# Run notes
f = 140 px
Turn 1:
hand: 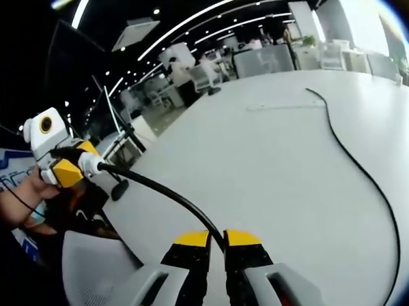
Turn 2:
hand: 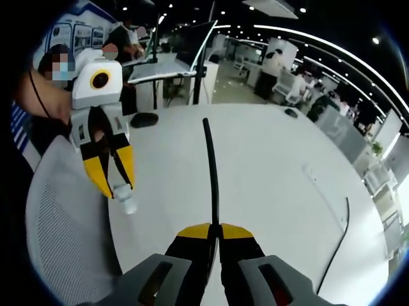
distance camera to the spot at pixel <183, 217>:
24cm
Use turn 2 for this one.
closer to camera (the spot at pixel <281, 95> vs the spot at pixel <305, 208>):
the spot at pixel <305, 208>
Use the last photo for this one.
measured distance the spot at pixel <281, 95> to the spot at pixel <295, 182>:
282cm
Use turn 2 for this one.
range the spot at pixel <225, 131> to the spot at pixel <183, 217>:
31cm
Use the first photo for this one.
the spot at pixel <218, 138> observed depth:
46cm
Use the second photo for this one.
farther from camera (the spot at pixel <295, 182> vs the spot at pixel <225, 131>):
the spot at pixel <225, 131>
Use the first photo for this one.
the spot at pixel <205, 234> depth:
9cm
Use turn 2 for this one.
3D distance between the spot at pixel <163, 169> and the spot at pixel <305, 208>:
40cm
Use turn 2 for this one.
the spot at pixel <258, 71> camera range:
311cm
